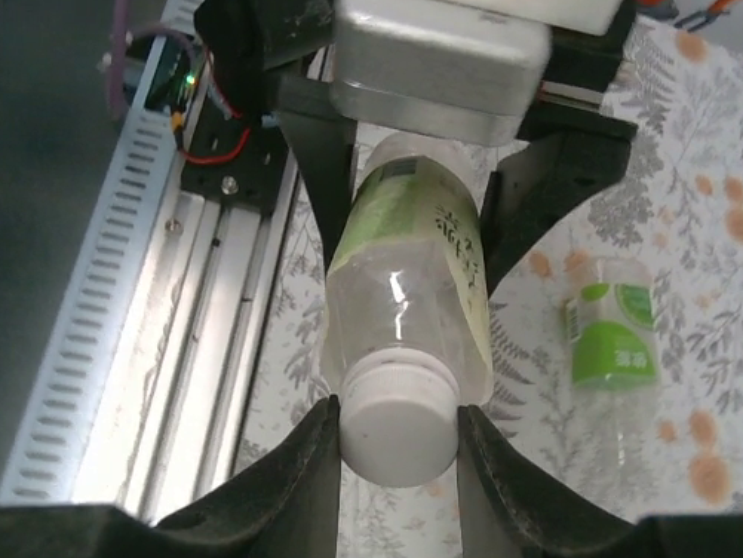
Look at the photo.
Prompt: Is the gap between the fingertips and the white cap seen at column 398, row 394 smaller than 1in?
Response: Yep.

